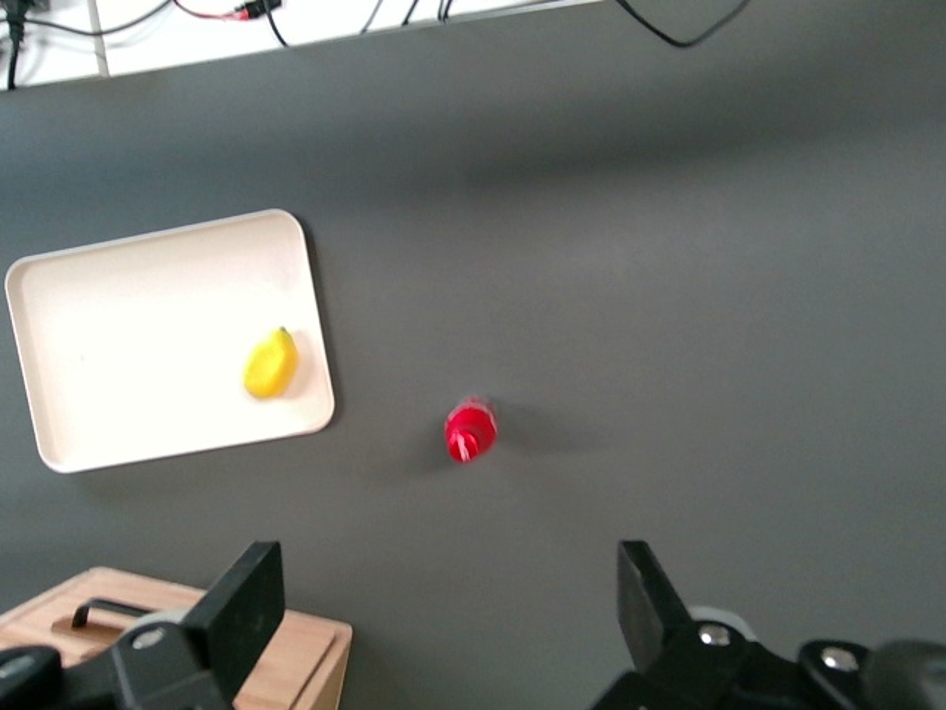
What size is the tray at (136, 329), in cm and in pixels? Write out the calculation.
Real size: about 37.1 cm
Edge pixels: (23, 372), (318, 316)
Size in the image = sqrt((318 - 23)^2 + (372 - 316)^2) = 300 px
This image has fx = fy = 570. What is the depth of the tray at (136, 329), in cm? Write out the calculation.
Depth = focal length * real size / size in the image = 570 * 37.1 / 300 = 70.5 cm
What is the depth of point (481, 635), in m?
0.688
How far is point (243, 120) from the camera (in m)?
0.674
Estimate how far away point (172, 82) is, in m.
0.674
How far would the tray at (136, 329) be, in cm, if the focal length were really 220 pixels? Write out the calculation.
Depth = focal length * real size / size in the image = 220 * 37.1 / 300 = 27.2 cm
